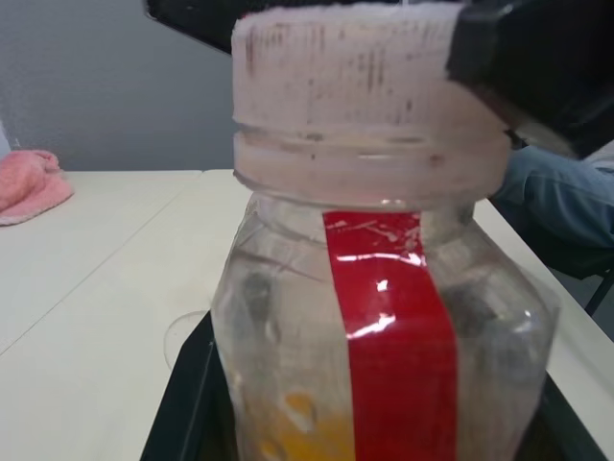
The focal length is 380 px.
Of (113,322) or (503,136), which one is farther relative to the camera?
(113,322)

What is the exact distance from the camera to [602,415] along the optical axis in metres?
0.205

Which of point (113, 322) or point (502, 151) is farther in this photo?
point (113, 322)

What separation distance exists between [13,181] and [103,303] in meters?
0.318

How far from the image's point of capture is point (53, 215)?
468 millimetres

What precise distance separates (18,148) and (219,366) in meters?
0.826

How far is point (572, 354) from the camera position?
0.243 metres

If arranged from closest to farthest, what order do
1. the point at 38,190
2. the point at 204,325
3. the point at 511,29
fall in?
the point at 511,29
the point at 204,325
the point at 38,190

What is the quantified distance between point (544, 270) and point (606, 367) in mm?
198

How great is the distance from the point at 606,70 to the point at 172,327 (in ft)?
0.895

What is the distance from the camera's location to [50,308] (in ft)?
0.978

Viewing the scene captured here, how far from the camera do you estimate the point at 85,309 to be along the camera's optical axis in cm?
29.4

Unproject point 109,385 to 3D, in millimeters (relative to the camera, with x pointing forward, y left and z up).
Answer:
(227, 118, -90)

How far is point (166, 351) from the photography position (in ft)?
0.815

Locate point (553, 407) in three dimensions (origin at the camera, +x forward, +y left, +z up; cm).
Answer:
(6.3, -4.2, -2.9)

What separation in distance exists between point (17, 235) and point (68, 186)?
0.442 ft

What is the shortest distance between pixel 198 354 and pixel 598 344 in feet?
0.955

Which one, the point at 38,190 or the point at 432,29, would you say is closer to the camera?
the point at 432,29

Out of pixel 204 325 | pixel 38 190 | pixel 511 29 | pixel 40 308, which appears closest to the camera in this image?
pixel 511 29

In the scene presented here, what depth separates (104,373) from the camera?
0.235 metres

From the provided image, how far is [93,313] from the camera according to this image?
0.951ft

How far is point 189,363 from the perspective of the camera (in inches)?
2.56

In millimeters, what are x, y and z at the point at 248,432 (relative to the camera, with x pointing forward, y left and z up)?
(62, 9, -32)
